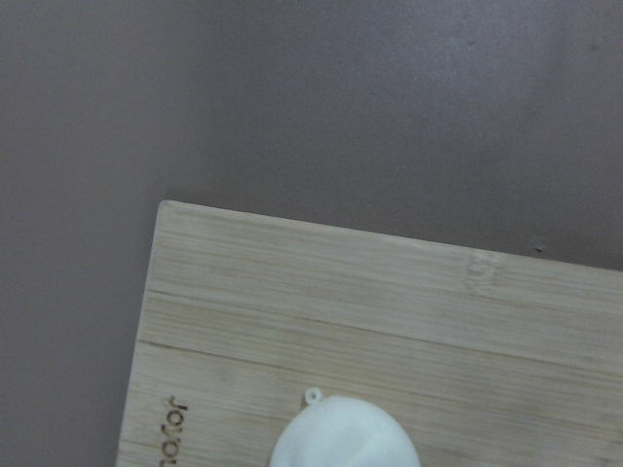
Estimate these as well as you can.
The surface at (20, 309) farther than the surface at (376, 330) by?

30 mm

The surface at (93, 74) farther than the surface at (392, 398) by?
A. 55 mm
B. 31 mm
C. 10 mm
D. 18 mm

B. 31 mm

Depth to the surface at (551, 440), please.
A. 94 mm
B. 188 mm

B. 188 mm

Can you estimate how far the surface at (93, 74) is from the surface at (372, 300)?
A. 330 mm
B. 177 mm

B. 177 mm

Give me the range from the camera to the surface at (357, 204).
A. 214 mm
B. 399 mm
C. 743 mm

A. 214 mm

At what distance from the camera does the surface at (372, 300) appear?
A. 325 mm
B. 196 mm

B. 196 mm

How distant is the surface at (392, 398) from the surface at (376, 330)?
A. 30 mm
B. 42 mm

A. 30 mm

